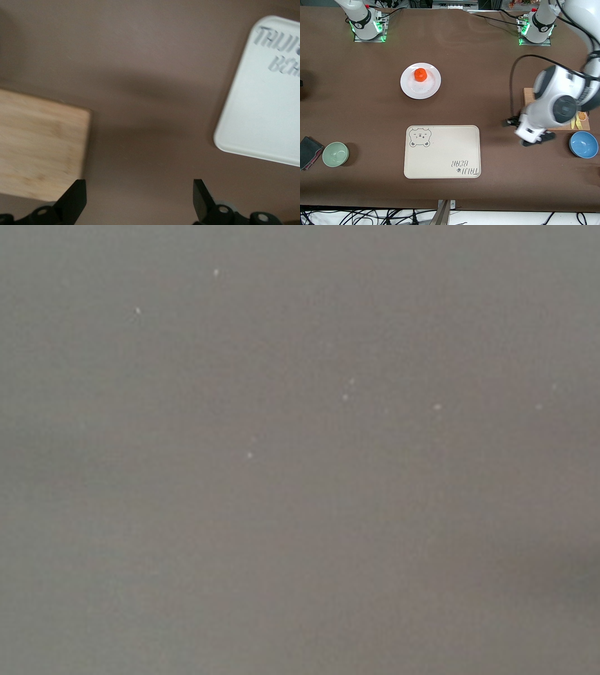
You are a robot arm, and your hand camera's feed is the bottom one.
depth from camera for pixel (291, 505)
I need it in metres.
0.544 m

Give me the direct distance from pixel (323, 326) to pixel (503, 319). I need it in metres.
0.104 m

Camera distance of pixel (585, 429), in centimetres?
50.4 cm

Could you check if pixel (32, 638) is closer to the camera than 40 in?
yes

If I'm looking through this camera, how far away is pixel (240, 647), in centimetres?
57.9 cm

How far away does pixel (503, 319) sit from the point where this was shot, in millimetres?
492 mm

